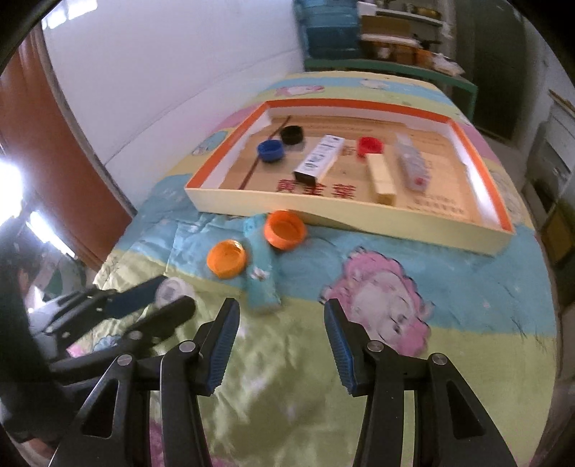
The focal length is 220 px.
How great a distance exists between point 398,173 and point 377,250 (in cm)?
10.1

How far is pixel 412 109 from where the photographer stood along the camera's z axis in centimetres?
24.0

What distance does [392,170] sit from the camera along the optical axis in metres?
0.20

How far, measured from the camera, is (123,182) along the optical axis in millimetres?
228

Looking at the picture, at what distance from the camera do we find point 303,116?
0.31 m

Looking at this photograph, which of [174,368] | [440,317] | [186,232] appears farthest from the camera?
[186,232]

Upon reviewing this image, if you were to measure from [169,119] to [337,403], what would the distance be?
1.277 ft

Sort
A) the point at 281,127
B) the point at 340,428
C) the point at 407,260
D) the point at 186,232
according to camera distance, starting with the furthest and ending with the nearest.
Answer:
the point at 281,127, the point at 186,232, the point at 407,260, the point at 340,428

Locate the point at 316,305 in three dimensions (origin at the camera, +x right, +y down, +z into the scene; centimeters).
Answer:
(2.2, 4.0, 14.2)

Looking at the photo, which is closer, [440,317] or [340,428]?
[340,428]

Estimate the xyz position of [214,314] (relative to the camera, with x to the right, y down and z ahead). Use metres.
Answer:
(-0.050, 0.050, 0.151)

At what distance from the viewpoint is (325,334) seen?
0.13 meters

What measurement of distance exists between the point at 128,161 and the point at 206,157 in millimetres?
115

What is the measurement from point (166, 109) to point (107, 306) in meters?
0.29

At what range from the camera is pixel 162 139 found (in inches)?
10.55

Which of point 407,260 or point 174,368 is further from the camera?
point 407,260

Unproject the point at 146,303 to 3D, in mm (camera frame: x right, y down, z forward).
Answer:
(-104, 43, 140)

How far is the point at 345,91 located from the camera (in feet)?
1.28

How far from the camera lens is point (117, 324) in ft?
0.51

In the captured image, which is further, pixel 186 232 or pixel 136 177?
pixel 136 177

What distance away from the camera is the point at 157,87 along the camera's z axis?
224mm

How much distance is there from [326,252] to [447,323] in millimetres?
106

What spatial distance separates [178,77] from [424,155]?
0.38m
